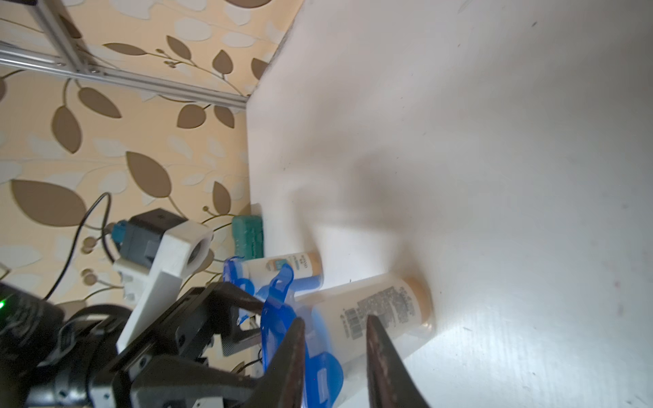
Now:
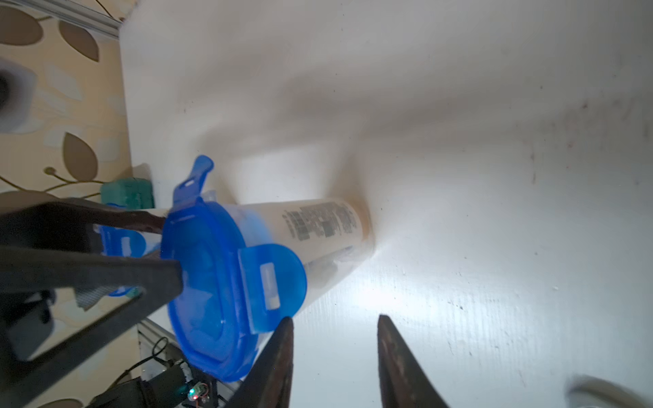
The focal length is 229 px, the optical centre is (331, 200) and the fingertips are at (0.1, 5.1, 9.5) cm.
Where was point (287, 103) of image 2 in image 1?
[358, 178]
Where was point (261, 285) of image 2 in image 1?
[319, 389]
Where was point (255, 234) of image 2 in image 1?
[318, 342]
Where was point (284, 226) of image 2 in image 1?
[341, 327]
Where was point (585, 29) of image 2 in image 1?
out of view
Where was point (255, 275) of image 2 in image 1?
[313, 379]
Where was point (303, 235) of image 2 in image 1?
[356, 334]
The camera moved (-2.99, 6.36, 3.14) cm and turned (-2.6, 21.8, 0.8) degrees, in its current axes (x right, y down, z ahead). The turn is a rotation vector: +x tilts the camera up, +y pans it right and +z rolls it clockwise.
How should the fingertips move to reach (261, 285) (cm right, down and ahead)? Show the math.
In image 1: (319, 389)
Lens distortion: small, but non-square pixels can throw off triangulation
Estimated depth: about 10.9 cm
Right of the camera: about -3.4 cm
Down from the camera: about 3.8 cm
Offset = (right, down, depth) - fingertips = (-3.4, 3.8, 10.9) - (0.1, 5.1, 9.5) = (-3.5, -1.3, 1.4) cm
Between the fingers? no
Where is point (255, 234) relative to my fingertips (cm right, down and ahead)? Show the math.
In image 1: (318, 342)
Lens distortion: small, but non-square pixels can throw off triangulation
Estimated depth: about 12.1 cm
Right of the camera = (x - centre x) * depth / focal length = (255 - 331) * 12.1 / 229 = -4.0 cm
Down from the camera = (y - centre y) * depth / focal length = (234 - 200) * 12.1 / 229 = 1.8 cm
Offset = (right, down, depth) - fingertips = (-4.0, 1.8, 12.1) - (0.1, 5.1, 9.5) = (-4.1, -3.3, 2.6) cm
Between the fingers? no
